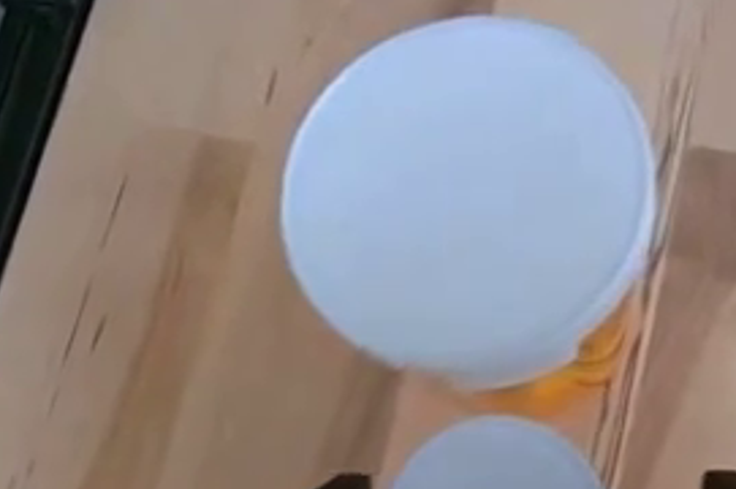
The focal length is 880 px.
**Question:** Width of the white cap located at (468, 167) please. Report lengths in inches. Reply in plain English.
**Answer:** Just about 1.6 inches.

